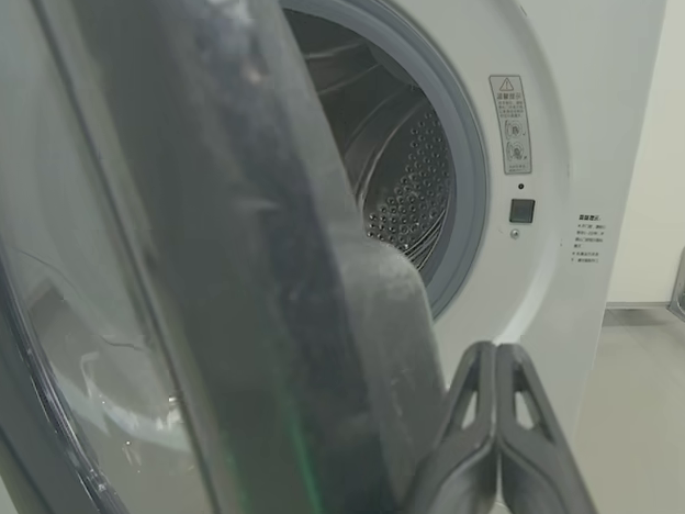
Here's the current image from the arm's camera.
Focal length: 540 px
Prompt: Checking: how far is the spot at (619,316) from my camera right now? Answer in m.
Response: 1.297 metres

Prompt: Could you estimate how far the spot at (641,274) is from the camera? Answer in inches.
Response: 46.4 inches

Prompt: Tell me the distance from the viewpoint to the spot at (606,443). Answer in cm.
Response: 84.2 centimetres

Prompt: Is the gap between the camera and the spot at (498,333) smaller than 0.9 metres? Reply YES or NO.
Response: YES

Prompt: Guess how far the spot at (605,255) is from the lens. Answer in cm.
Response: 45.9 centimetres

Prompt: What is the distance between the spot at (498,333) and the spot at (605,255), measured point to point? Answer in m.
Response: 0.126 metres

